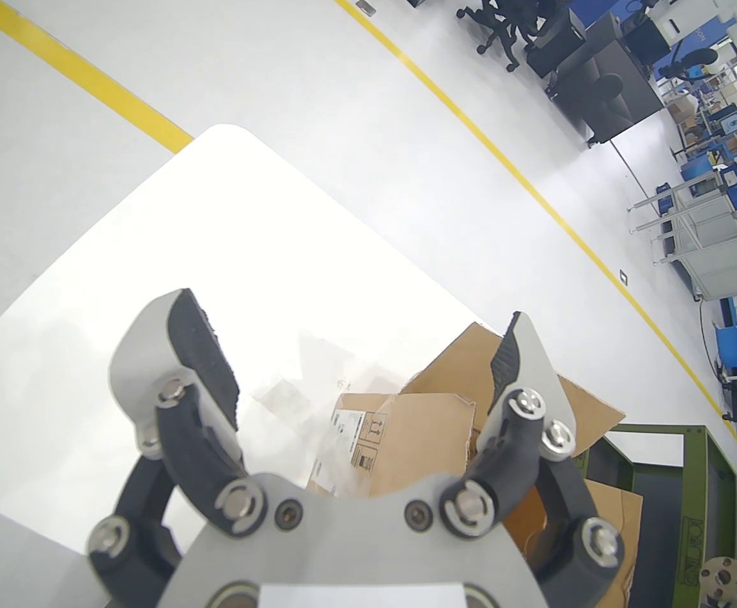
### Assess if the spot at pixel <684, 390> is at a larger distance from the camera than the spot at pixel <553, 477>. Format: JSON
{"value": true}

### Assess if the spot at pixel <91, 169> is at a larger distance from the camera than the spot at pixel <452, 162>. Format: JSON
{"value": false}

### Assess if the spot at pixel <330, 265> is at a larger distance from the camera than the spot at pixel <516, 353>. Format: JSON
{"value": true}

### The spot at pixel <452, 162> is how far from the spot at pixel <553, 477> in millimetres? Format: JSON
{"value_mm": 1983}

